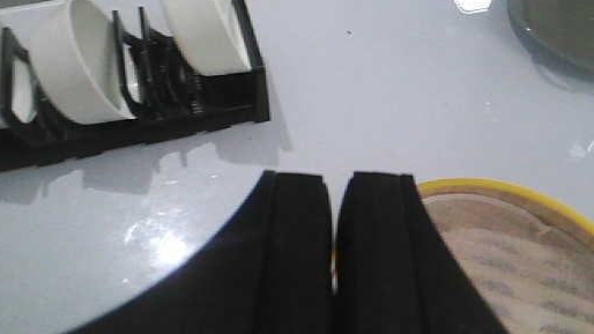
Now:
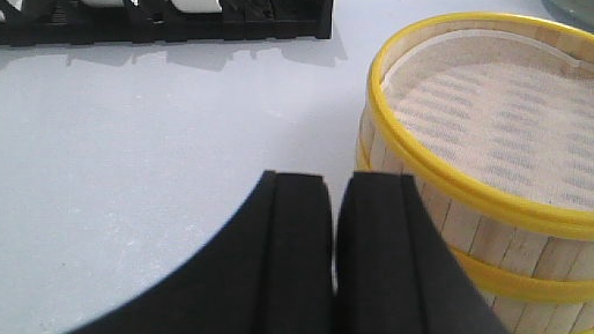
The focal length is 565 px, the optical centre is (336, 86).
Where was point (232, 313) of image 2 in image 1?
on the gripper
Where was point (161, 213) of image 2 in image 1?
out of view
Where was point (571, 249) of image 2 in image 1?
out of view
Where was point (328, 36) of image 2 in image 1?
[268, 118]
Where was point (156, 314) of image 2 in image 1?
on the gripper
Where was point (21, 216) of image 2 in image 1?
out of view
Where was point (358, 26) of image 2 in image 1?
[302, 90]
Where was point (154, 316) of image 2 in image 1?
on the gripper
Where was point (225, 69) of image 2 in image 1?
[151, 192]
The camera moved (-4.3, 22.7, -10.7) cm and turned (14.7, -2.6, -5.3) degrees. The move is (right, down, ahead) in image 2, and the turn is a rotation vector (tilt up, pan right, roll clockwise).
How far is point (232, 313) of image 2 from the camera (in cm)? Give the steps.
Match in image 1: it moves with the camera, so can't triangulate
Depth ~ 7.0 cm
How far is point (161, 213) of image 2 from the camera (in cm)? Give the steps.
Match in image 1: out of view, so can't triangulate
Depth ~ 43.0 cm
